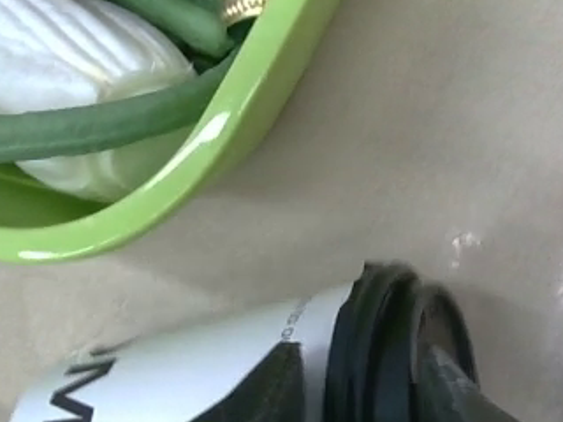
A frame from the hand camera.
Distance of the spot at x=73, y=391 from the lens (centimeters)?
18.8 cm
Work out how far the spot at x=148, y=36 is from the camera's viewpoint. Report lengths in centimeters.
19.2 cm
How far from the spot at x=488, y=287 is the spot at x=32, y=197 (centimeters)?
13.6 cm
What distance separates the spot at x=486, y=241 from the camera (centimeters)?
21.4 cm
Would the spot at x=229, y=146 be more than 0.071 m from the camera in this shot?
Yes
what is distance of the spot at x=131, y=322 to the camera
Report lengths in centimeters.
25.0 cm
